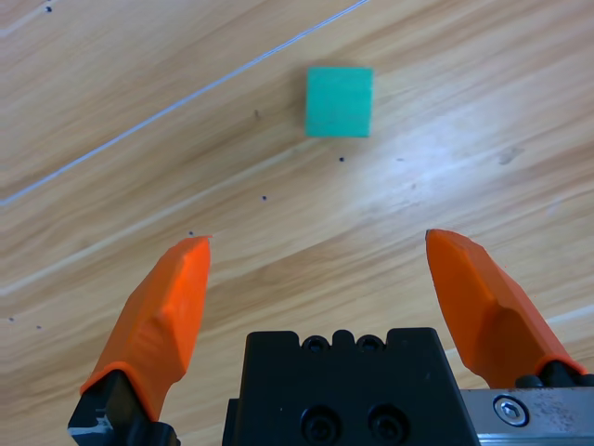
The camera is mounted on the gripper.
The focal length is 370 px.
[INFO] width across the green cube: 1.6 inches
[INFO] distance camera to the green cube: 8.7 inches
